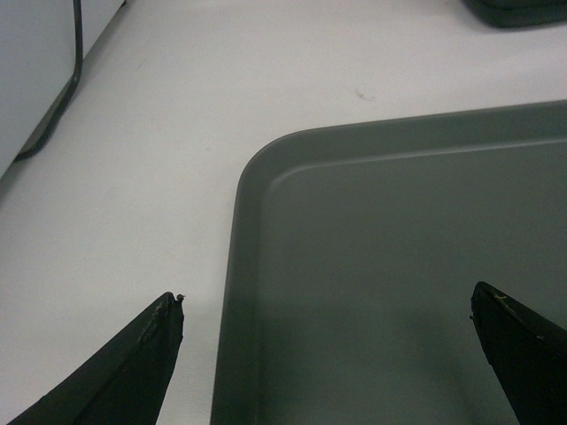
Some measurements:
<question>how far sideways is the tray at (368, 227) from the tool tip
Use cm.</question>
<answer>2.8 right</answer>
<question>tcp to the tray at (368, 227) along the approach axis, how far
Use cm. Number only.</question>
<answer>6.1</answer>
